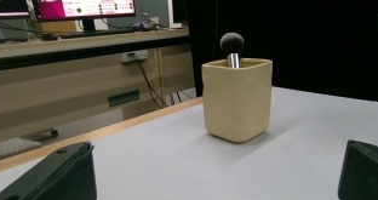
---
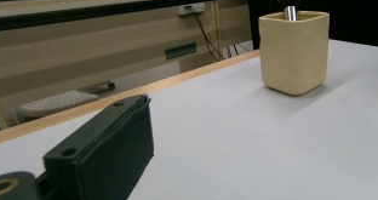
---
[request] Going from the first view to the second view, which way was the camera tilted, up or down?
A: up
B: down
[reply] B
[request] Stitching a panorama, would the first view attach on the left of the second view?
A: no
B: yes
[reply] A
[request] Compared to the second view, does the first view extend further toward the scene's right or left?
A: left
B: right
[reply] B
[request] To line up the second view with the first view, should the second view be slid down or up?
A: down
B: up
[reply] A
